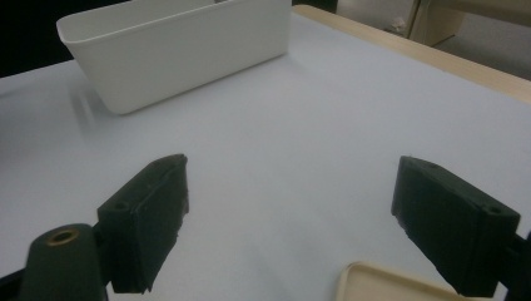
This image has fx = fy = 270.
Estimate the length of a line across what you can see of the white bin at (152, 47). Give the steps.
Real size ≈ 25.8 cm
Opposite edges: (81, 68), (290, 16)
Apparent size = √((290 - 81)² + (68 - 16)²) = 215 px
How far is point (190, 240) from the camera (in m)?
0.208
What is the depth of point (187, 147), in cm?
28.1
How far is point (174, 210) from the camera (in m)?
0.085
